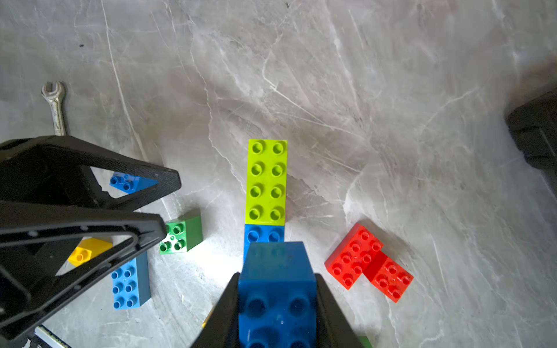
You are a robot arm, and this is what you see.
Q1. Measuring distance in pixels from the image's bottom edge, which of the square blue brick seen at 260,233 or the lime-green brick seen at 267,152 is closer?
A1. the square blue brick

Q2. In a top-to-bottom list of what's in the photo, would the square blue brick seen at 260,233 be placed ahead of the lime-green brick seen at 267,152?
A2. no

